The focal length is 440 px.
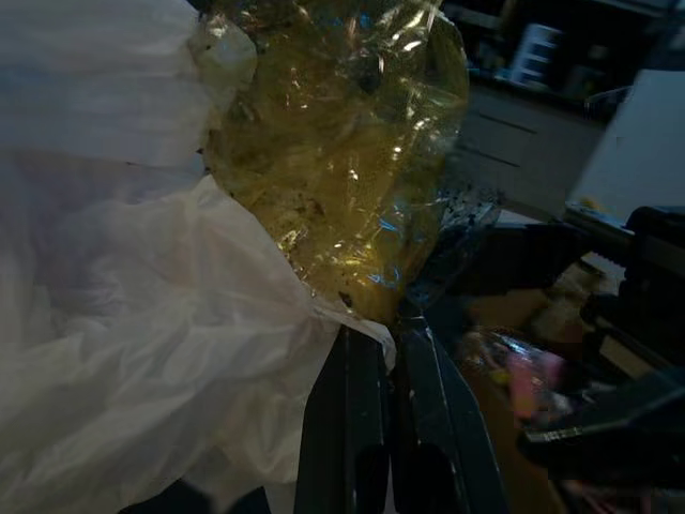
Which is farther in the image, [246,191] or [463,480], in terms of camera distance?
[246,191]

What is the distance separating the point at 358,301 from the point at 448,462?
3.6cm

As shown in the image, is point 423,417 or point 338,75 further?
point 338,75

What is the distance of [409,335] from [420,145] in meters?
0.045

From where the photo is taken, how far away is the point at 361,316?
0.088 meters

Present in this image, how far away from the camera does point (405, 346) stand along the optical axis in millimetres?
84

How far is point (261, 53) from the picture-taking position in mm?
112

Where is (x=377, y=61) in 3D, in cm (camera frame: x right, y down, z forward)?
(0.6, -4.6, 10.3)

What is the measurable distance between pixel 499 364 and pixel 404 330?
3.043ft

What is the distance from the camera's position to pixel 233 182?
4.55 inches

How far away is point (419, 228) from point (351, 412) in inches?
1.76

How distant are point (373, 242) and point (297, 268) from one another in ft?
0.058

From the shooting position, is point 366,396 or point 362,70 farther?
point 362,70

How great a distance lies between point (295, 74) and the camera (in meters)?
0.108

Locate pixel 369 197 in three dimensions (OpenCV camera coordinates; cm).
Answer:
(0.4, -1.3, 10.0)

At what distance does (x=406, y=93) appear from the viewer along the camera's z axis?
103 mm

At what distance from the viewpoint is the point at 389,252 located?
96mm

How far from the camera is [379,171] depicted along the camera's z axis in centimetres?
10.1

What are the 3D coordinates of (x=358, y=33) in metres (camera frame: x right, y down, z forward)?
(0.002, -0.052, 0.104)

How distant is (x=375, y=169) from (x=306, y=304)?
35 mm

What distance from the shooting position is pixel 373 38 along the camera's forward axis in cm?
10.4
